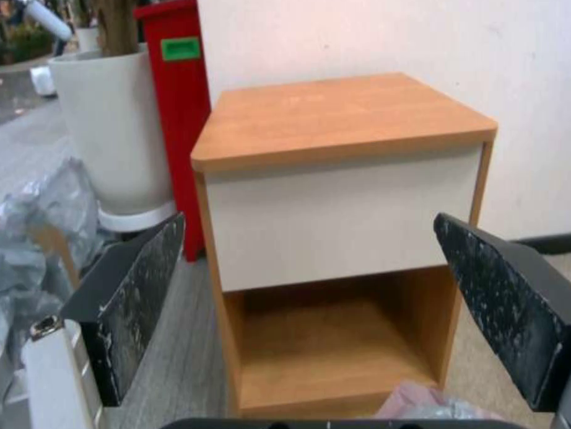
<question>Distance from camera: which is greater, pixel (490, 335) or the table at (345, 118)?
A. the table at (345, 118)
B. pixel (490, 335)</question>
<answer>A</answer>
